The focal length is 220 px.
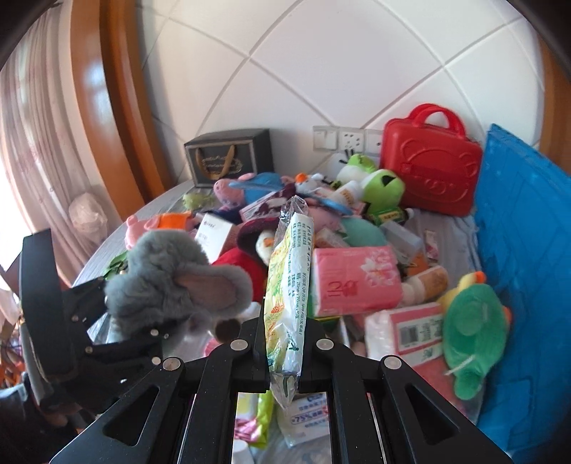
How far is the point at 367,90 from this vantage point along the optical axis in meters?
0.49

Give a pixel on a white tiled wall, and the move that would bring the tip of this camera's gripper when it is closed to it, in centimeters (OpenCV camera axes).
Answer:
[321, 71], offset (11.8, -54.1, 36.2)

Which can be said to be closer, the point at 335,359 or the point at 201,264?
the point at 335,359

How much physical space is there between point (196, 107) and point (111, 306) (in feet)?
2.56

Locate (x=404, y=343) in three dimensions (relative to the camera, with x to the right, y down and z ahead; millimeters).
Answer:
(143, 116, 208)

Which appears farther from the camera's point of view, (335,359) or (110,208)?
(110,208)

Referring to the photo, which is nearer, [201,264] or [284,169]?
[201,264]

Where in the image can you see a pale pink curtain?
(36, 125)

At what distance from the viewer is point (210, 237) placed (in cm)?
39.1

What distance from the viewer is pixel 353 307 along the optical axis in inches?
10.24

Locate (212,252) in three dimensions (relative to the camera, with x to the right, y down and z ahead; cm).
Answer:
(-12.2, 1.5, 38.1)

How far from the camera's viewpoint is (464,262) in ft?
1.24

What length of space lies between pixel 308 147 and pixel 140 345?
2.301ft

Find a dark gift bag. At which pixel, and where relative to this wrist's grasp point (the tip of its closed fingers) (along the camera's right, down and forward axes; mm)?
(230, 157), offset (-154, -299, 492)

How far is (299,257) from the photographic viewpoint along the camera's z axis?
0.09 metres

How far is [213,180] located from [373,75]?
2.029ft

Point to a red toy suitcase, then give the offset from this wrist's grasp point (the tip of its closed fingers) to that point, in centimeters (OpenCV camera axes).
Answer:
(430, 168), offset (37.4, -22.7, 30.7)

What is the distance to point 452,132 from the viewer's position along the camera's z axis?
0.39 m

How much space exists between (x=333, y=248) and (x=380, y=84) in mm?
538

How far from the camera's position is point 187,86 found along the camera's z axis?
1.965 feet

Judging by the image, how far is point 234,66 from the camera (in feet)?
1.73
